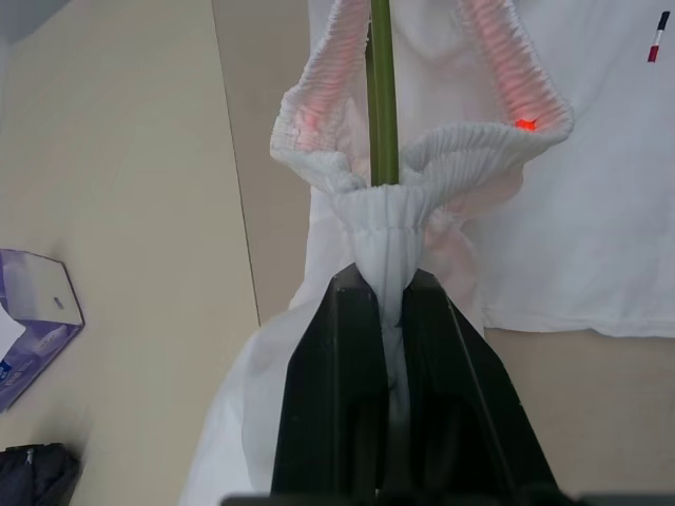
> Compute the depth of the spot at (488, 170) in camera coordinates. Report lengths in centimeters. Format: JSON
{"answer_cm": 9.7}
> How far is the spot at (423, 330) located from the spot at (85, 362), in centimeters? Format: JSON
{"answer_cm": 38.0}
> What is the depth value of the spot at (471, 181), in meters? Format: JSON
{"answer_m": 0.096}
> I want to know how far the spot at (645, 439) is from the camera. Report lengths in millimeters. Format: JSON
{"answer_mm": 175}
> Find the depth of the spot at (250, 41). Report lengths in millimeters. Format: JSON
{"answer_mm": 385}
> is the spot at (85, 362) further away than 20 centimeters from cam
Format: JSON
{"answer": true}
